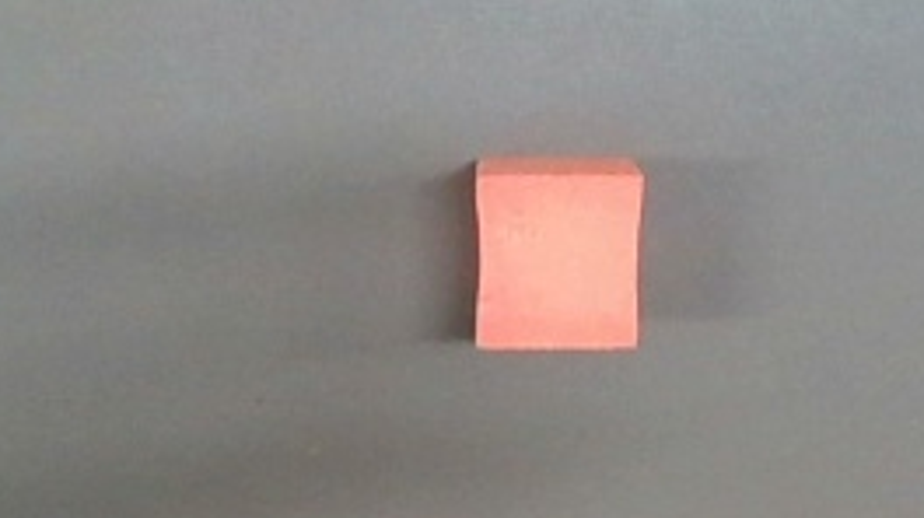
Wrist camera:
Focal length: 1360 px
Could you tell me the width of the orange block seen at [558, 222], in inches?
Approximately 2.3 in

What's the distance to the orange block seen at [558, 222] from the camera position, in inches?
Approximately 19.3 in

